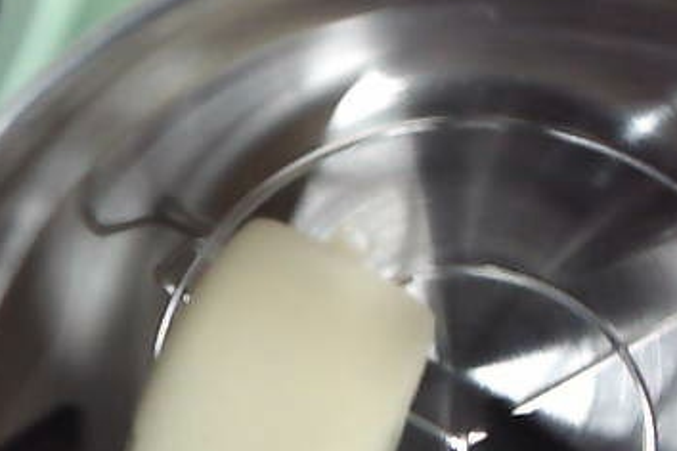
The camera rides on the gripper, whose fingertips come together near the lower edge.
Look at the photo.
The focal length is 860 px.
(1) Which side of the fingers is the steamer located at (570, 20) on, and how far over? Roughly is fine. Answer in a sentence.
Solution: The horizontal offset in the image from the tool tip to the steamer located at (570, 20) is 4 centimeters to the right.
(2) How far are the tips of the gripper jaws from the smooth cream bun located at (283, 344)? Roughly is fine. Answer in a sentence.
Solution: Right now, the smooth cream bun located at (283, 344) is 2 centimeters from the gripper tips.
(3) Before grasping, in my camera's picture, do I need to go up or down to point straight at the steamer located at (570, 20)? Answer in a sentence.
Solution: Pointing the TCP at the steamer located at (570, 20) means moving it in the image up.
